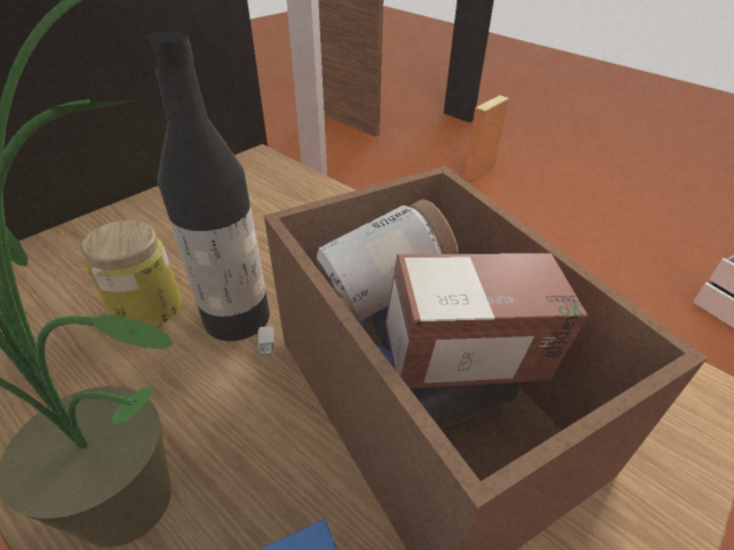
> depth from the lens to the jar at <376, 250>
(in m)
0.380
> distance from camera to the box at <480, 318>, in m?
0.312
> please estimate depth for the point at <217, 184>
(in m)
0.428
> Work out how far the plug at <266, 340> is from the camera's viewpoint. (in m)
0.532
